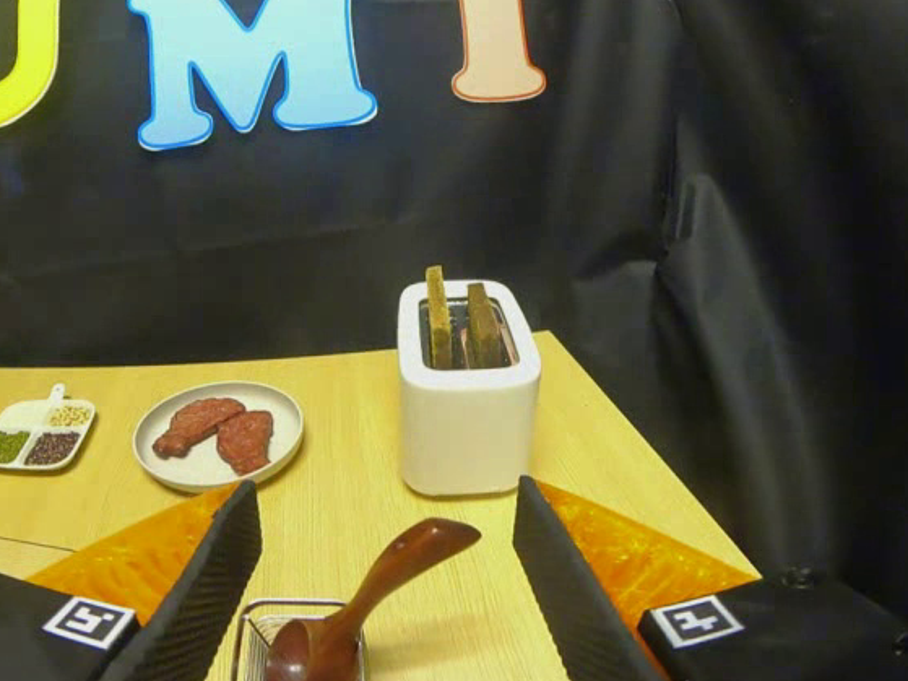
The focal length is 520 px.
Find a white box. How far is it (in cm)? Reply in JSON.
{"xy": [466, 408], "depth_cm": 42.0}
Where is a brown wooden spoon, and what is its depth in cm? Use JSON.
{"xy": [374, 597], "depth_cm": 22.3}
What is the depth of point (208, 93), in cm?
69.7
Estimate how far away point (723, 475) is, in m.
0.703
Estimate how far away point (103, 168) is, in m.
0.693
